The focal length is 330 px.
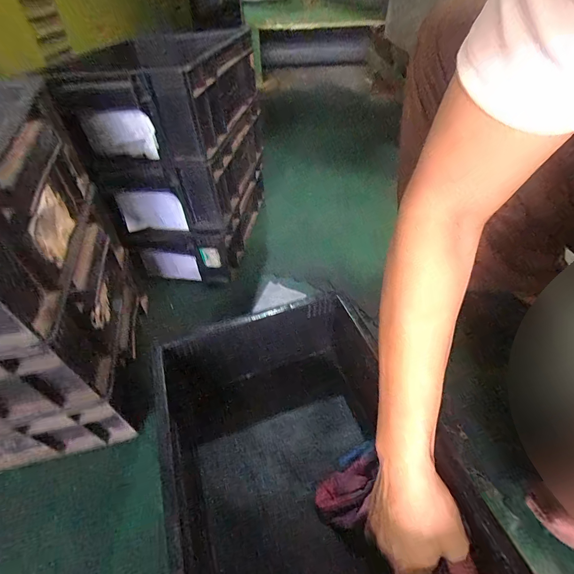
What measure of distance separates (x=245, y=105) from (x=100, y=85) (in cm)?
27.3

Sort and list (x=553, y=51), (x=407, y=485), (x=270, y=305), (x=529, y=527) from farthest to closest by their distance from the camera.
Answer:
1. (x=270, y=305)
2. (x=529, y=527)
3. (x=407, y=485)
4. (x=553, y=51)

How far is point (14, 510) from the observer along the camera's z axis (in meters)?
0.35

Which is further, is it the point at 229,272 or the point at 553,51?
the point at 229,272

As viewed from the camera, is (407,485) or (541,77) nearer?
(541,77)

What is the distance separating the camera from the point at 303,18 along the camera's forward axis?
1332 millimetres

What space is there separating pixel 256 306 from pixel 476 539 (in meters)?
0.41

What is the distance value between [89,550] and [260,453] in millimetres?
194

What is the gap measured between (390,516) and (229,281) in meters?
0.45

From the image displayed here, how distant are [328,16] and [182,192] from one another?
131.2cm

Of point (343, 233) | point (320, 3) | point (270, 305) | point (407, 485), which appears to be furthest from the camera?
point (320, 3)

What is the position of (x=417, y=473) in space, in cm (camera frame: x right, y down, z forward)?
(10.5, 15.1, 26.9)

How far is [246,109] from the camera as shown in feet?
2.01

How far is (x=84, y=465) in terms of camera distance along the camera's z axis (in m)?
0.39

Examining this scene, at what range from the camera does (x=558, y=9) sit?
14.2 cm

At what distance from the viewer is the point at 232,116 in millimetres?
590

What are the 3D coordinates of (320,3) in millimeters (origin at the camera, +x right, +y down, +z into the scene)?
(129, -1083, 1275)

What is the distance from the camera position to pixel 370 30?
154.6 centimetres

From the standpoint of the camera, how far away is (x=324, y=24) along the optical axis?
138.5 cm

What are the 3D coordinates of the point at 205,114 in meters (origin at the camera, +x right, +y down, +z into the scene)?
(-0.110, -0.233, 0.451)

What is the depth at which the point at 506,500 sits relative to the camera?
0.37 meters

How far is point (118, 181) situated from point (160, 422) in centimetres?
33.8

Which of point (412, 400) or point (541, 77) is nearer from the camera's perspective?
point (541, 77)
